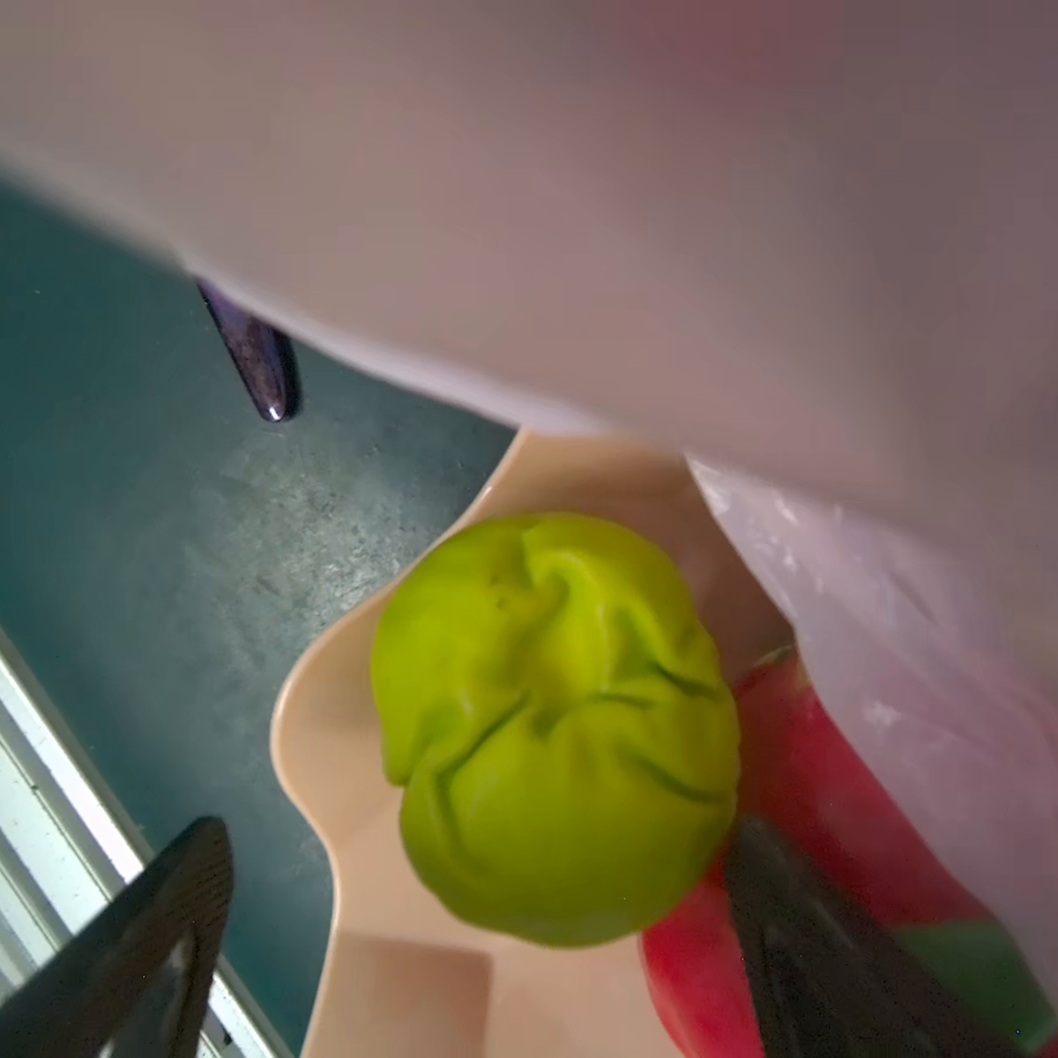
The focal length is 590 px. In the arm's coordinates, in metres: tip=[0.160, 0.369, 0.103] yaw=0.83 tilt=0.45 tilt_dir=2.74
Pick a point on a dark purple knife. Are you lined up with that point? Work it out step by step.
Dark purple knife: pixel (257, 368)
Where the gripper would land: (462, 852)
Offset right in the image ~ -0.076 m
Offset up in the image ~ 0.089 m
Image right, in the arm's axes = (cos(yaw), sin(yaw)) = (cos(0.83), sin(0.83)) = (0.675, 0.738)
Image up, in the arm's axes = (-sin(yaw), cos(yaw)) = (-0.738, 0.675)
Move = offset right * image right + offset up * image up = -0.076 * (0.675, 0.738) + 0.089 * (-0.738, 0.675) = (-0.117, 0.004) m
New position = tip + move = (0.160, 0.369) + (-0.117, 0.004) = (0.043, 0.373) m
Length of the move = sqrt((-0.117)**2 + 0.004**2) = 0.117 m
Lined up (within 0.02 m)? 0.117 >= 0.02, so no
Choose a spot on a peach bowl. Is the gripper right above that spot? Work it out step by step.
Peach bowl: pixel (363, 733)
Where the gripper would land: (462, 852)
Offset right in the image ~ -0.027 m
Offset up in the image ~ 0.004 m
Image right, in the arm's axes = (cos(yaw), sin(yaw)) = (cos(0.83), sin(0.83)) = (0.675, 0.738)
Image up, in the arm's axes = (-sin(yaw), cos(yaw)) = (-0.738, 0.675)
Move = offset right * image right + offset up * image up = -0.027 * (0.675, 0.738) + 0.004 * (-0.738, 0.675) = (-0.021, -0.017) m
New position = tip + move = (0.160, 0.369) + (-0.021, -0.017) = (0.139, 0.352) m
Length of the move = sqrt((-0.021)**2 + (-0.017)**2) = 0.027 m
Lined up (within 0.02 m)? 0.027 >= 0.02, so no
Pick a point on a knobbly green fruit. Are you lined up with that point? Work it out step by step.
Knobbly green fruit: pixel (557, 733)
Where the gripper would land: (462, 852)
Offset right in the image ~ 0.015 m
Offset up in the image ~ 0.021 m
Image right, in the arm's axes = (cos(yaw), sin(yaw)) = (cos(0.83), sin(0.83)) = (0.675, 0.738)
Image up, in the arm's axes = (-sin(yaw), cos(yaw)) = (-0.738, 0.675)
Move = offset right * image right + offset up * image up = 0.015 * (0.675, 0.738) + 0.021 * (-0.738, 0.675) = (-0.005, 0.025) m
New position = tip + move = (0.160, 0.369) + (-0.005, 0.025) = (0.155, 0.394) m
Length of the move = sqrt((-0.005)**2 + 0.025**2) = 0.025 m
Lined up (within 0.02 m)? 0.025 >= 0.02, so no
